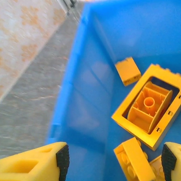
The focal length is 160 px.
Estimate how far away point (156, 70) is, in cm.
22.2
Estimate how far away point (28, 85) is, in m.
0.338
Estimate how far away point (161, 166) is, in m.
0.183
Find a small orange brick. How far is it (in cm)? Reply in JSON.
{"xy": [128, 71], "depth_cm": 25.6}
